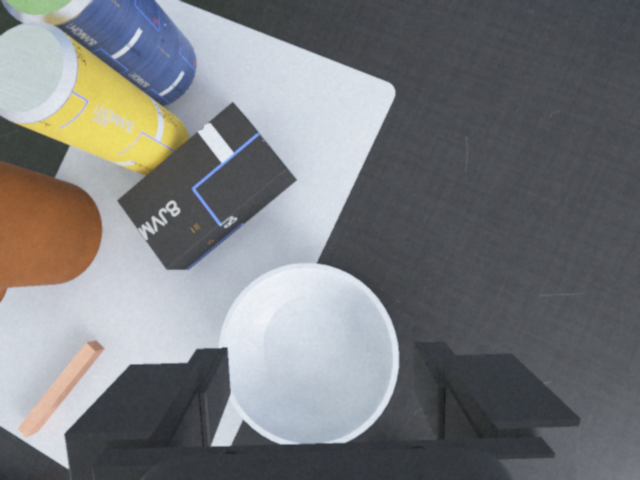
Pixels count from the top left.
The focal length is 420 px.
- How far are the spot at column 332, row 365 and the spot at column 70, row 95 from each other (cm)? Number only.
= 22.8
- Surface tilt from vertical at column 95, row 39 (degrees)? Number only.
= 0
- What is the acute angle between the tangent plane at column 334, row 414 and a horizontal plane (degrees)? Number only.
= 49
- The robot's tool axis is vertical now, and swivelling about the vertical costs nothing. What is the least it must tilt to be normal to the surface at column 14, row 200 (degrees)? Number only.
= 89
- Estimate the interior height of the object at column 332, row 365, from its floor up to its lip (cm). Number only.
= 3.1
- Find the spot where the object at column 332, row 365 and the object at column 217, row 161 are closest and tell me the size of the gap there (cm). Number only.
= 4.6
